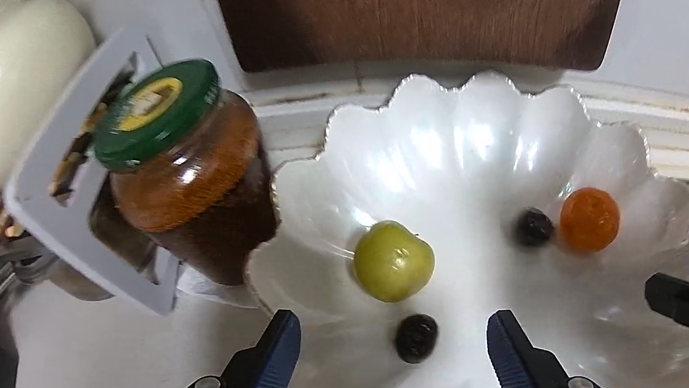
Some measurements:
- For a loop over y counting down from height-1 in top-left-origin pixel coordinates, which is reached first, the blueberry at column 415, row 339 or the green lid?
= the blueberry
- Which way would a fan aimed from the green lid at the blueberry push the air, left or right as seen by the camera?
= right
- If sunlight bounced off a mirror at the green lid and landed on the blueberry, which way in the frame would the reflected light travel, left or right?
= right
